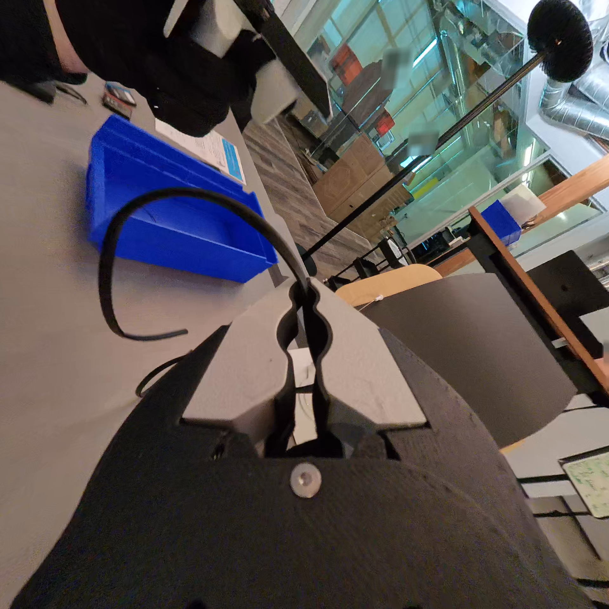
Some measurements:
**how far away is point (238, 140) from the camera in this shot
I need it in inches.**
Its depth is about 39.4 inches.

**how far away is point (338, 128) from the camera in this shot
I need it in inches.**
Its depth is about 183.7 inches.

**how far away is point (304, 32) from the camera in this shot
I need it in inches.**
Its depth is about 152.8 inches.

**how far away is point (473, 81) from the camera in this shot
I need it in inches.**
Its depth is about 160.1 inches.

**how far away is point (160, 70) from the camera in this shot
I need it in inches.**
Its depth is about 8.0 inches.

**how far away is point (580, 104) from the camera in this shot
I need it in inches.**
Its depth is about 99.8 inches.

